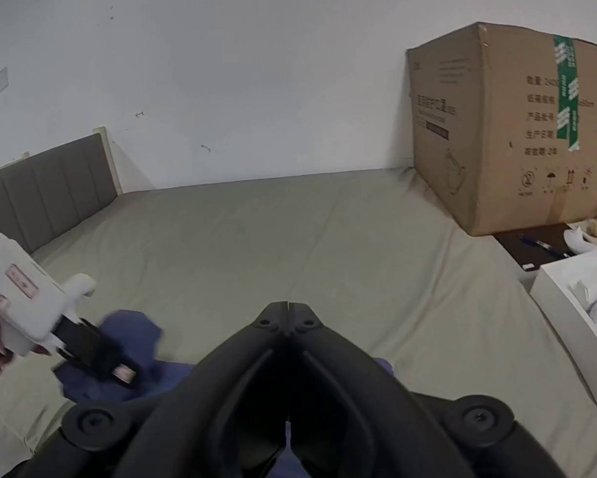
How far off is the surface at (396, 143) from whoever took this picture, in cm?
The camera is 108.9 cm from the surface at (396, 143).
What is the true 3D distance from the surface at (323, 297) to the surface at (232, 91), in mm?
That's roughly 955 mm.
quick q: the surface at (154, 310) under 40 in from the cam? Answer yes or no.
Yes.
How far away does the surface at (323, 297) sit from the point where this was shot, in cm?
Around 51.2 cm.
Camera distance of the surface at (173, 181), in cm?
128.6 cm from the camera.
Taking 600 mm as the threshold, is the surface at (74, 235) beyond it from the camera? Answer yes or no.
Yes.
